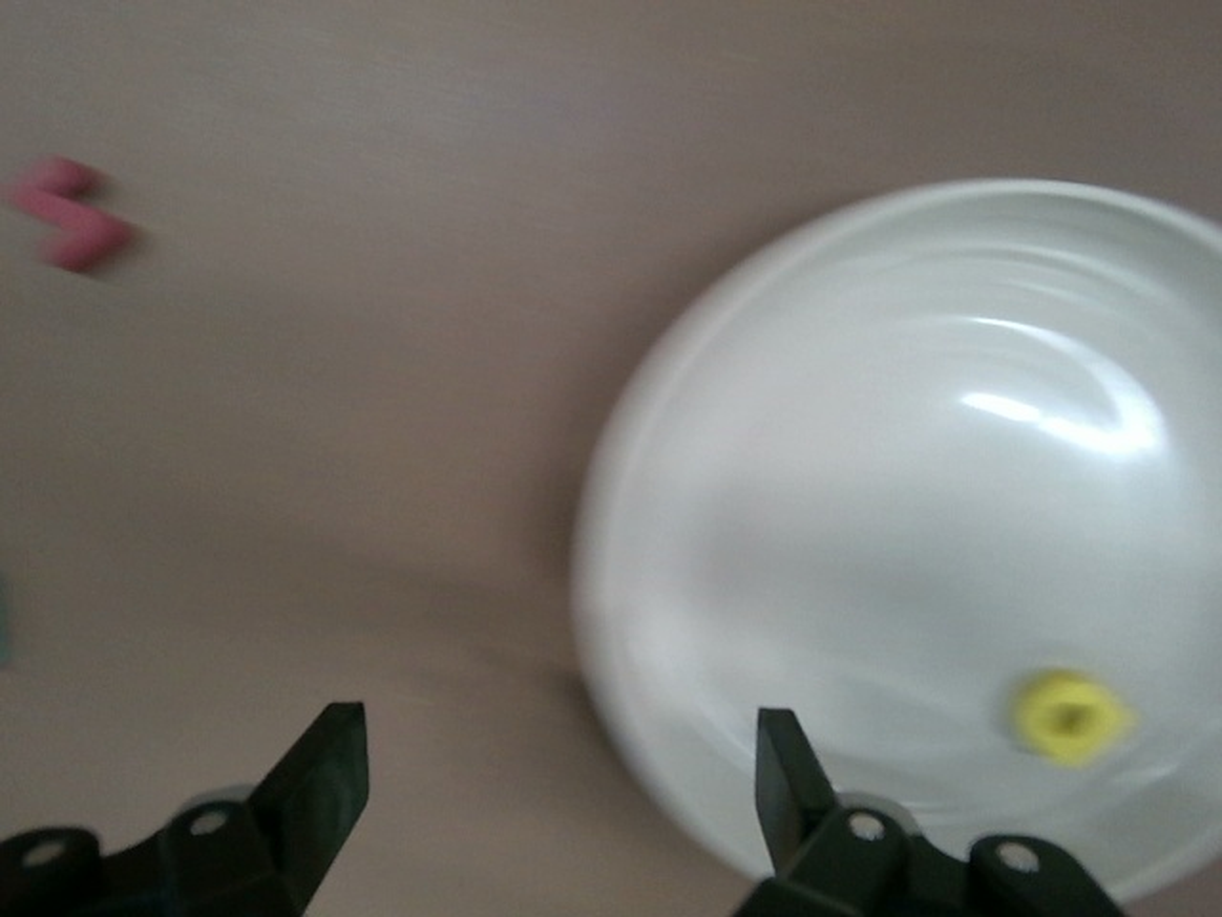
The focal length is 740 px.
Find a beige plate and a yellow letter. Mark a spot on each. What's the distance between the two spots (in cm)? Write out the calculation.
Beige plate: pixel (917, 499), depth ≈ 20.3 cm
Yellow letter: pixel (1070, 717), depth ≈ 20.8 cm
Gap across the image ≈ 7.8 cm
Depth gap = 20.8 − 20.3 = 0.5 cm
Total distance = √(gap across the image² + depth gap²) = √(7.8² + 0.5²) = 7.8 cm
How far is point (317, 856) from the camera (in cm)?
12.7
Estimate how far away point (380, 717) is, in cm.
23.1
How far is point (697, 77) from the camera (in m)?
0.192
